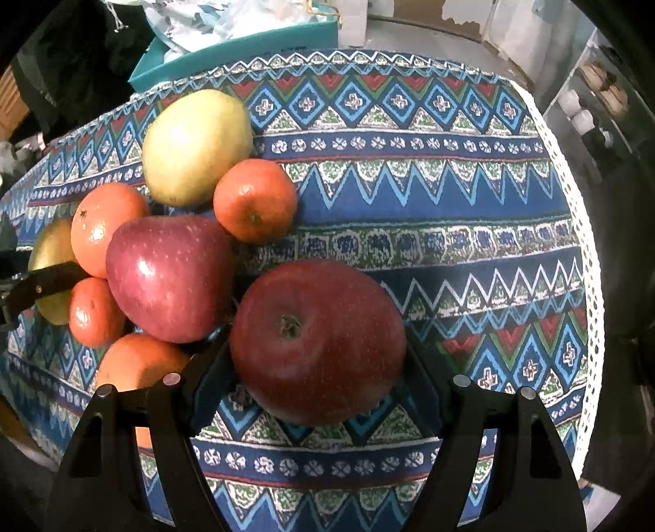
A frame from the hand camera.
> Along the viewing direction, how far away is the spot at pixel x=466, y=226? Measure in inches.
5.5
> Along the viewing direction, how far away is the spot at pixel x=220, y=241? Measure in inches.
4.2
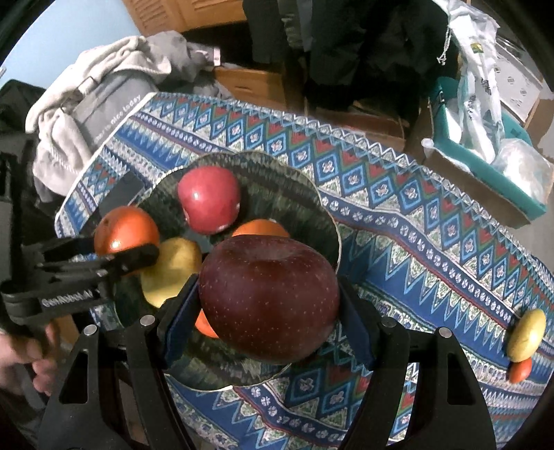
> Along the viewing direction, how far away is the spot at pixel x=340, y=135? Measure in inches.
9.5
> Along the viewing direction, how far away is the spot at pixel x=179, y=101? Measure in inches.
13.3
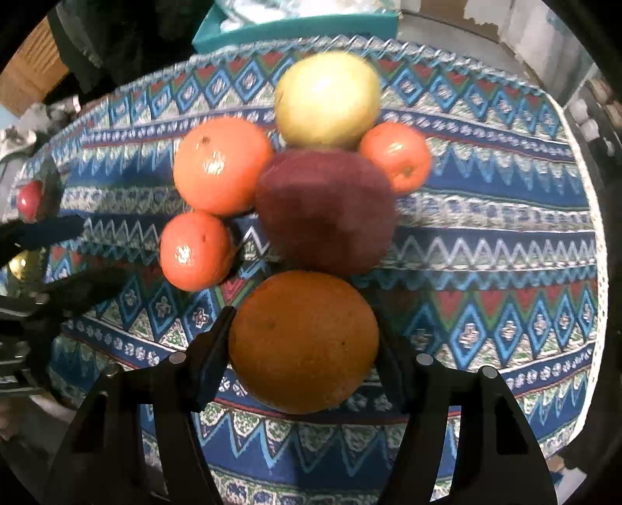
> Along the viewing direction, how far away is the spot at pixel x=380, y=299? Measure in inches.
5.5
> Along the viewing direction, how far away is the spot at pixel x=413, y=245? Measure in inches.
5.7
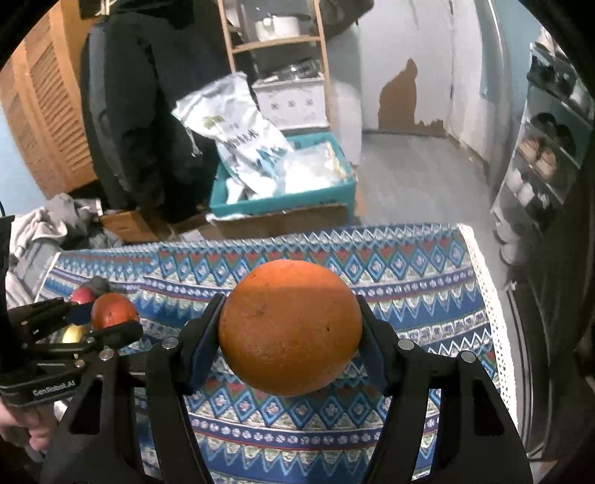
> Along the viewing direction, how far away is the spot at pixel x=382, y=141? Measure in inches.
52.6
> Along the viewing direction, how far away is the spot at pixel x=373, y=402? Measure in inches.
8.5
